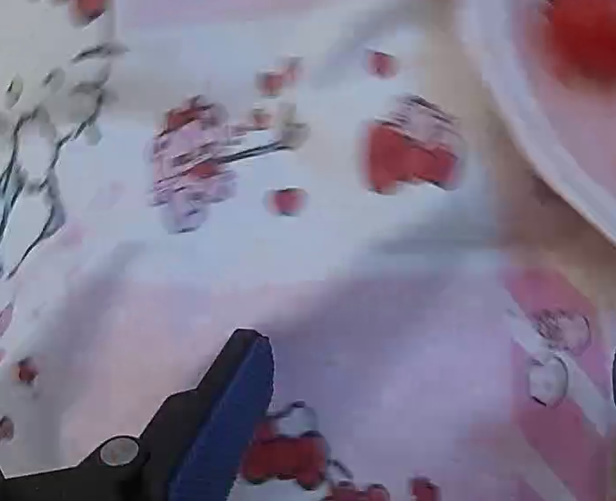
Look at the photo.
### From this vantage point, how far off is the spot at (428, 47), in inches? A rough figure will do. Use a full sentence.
Along the camera's viewing axis, the spot at (428, 47) is 6 in out.

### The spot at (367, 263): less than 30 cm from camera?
yes

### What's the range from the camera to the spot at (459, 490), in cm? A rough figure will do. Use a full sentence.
The spot at (459, 490) sits 13 cm from the camera.

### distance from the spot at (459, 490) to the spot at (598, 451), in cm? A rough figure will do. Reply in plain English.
Straight-line distance, the spot at (459, 490) to the spot at (598, 451): 4 cm.

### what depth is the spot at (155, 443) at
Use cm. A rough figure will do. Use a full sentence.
The camera sees the spot at (155, 443) at a depth of 8 cm.

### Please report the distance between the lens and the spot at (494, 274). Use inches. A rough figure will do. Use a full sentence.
From the viewpoint of this photo, the spot at (494, 274) is 6 in away.

